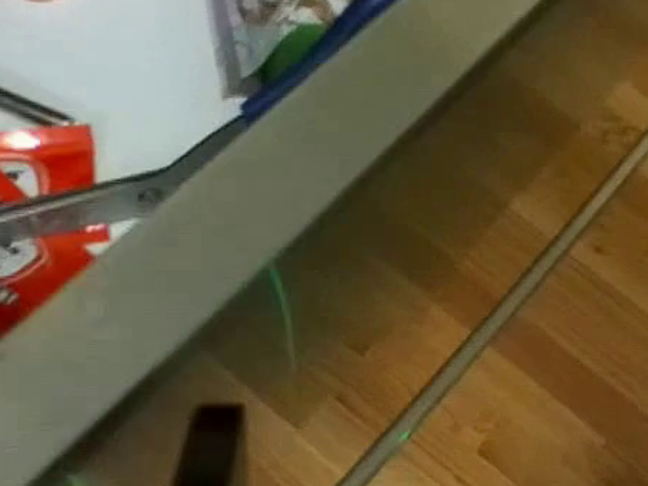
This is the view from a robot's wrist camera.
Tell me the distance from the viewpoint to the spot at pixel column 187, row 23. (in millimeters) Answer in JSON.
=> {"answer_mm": 394}
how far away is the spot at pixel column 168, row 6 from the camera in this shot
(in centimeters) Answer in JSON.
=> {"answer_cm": 39.7}
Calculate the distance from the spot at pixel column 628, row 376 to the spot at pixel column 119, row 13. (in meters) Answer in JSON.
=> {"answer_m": 0.975}
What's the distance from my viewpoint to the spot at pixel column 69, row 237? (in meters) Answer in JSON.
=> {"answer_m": 0.337}
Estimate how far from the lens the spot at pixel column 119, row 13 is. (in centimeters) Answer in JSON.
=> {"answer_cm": 39.1}
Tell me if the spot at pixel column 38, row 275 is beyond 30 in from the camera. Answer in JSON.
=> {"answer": false}
